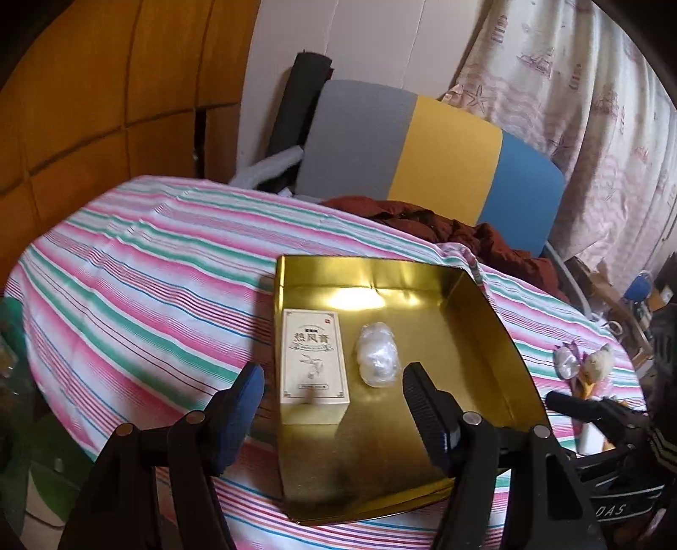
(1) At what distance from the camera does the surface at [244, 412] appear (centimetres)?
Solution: Roughly 9.0 centimetres.
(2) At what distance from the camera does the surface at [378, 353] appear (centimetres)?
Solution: Roughly 23.5 centimetres.
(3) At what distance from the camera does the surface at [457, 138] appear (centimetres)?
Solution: Roughly 77.7 centimetres.
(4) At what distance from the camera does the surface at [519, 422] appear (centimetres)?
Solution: Roughly 21.8 centimetres.
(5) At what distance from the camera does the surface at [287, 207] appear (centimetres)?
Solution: Roughly 50.0 centimetres.
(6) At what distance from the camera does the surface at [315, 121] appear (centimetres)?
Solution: Roughly 87.2 centimetres.
